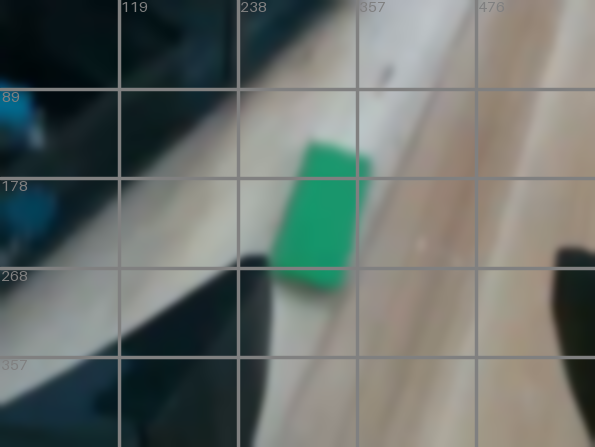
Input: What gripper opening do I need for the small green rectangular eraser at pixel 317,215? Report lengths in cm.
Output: 1.9 centimeters
